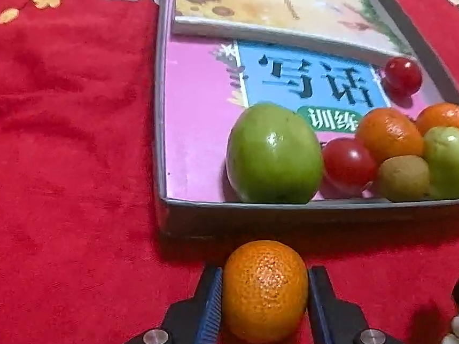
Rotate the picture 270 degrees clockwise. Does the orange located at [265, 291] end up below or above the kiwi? below
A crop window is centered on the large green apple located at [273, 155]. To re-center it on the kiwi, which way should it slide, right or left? right
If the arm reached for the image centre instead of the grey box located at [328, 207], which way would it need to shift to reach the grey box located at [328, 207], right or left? right
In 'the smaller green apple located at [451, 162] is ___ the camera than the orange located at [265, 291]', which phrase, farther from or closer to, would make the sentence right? farther from
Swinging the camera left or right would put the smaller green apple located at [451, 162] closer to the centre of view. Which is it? right
